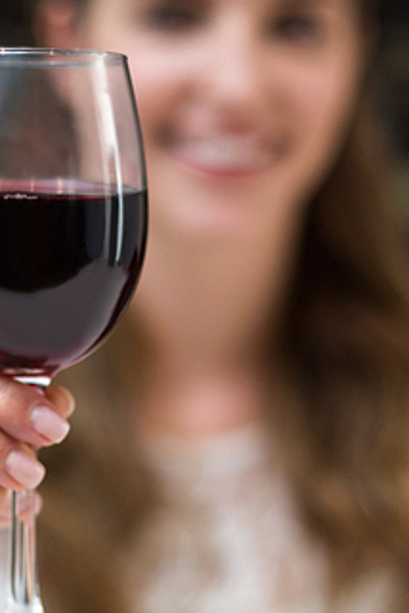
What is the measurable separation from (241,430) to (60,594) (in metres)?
0.27

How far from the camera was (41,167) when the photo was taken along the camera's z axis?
68 centimetres

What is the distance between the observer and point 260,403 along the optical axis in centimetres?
147

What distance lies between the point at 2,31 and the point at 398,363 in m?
1.17

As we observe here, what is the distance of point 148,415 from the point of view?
144 centimetres

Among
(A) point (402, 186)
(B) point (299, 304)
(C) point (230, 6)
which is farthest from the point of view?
(A) point (402, 186)

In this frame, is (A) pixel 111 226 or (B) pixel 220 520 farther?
(B) pixel 220 520

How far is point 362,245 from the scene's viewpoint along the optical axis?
1.50 m

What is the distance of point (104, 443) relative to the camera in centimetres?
135

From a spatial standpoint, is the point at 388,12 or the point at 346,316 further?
the point at 388,12

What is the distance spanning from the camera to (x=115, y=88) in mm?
685

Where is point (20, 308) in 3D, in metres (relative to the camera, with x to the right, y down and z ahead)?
(-0.09, 0.00, 0.67)

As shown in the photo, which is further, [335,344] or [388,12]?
[388,12]

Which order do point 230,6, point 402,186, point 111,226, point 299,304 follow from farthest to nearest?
1. point 402,186
2. point 299,304
3. point 230,6
4. point 111,226

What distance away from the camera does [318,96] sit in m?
1.29

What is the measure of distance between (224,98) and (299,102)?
0.08m

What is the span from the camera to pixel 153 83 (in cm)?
125

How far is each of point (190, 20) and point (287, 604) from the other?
1.76 feet

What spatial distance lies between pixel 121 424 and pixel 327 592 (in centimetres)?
25

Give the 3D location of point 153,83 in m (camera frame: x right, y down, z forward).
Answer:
(-0.04, -0.19, 1.25)

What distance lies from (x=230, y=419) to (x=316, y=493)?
5.3 inches

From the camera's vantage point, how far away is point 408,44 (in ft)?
7.80

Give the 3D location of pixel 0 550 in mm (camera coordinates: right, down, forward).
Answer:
(-185, 223, 1307)
